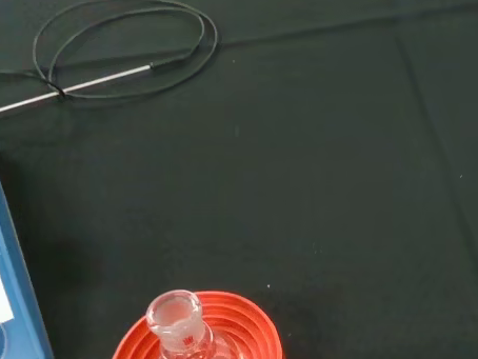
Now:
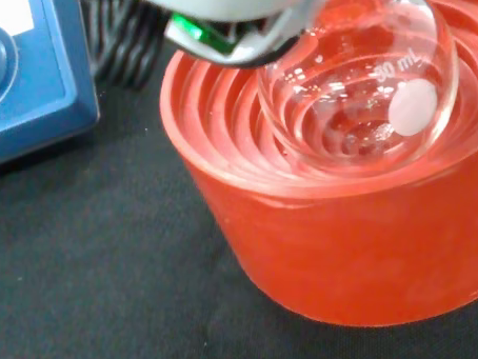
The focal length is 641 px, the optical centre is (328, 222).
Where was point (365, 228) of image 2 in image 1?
out of view
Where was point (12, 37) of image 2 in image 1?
[1, 324]
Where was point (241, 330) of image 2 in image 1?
out of view
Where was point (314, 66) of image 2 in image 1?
out of view
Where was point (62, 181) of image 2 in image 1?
out of view
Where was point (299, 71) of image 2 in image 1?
out of view
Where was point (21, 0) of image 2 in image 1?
[2, 298]
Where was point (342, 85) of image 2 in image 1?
out of view
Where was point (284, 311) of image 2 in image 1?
out of view
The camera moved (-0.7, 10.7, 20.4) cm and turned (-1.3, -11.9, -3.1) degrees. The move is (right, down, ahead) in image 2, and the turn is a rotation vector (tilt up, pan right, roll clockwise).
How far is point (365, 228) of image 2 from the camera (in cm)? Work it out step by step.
Same point in image 1: out of view, so can't triangulate
Depth ≈ 13.0 cm
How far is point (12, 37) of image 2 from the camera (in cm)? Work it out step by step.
Same point in image 1: (1, 324)
Lens distortion: small
Without the rotation = (1, 324) rotated by (1.3, 11.9, 3.1) degrees = (151, 289)
Shift in y = 289 - 37 = 252 px
Pixels from centre = 289 - 222 = 67 px
Depth = (focal length · move down - pixels from centre · move ahead) / shift = (641 · 10.7 - 67 · 20.4) / 252 = (6858.7 - 1366.8) / 252 = 5491.9 / 252 = 21.8 cm
